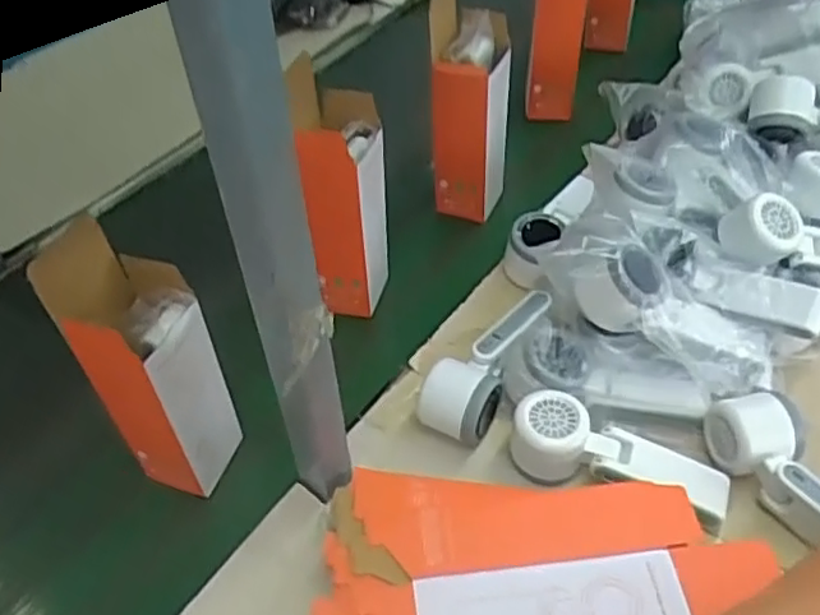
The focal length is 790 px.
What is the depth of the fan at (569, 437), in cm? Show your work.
Edges: (512, 431), (730, 480)
Actual size ≈ 17.1 cm
Apparent size = √((730 − 512)² + (480 − 431)²) = 223 px
Depth = focal length × actual size ÷ apparent size = 790 × 17.1 ÷ 223 = 60.6 cm
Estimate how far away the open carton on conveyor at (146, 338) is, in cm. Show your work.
Edges: (69, 222), (222, 476)
Actual size ≈ 21.3 cm
Apparent size = √((222 − 69)² + (476 − 222)²) = 297 px
Depth = focal length × actual size ÷ apparent size = 790 × 21.3 ÷ 297 = 56.7 cm
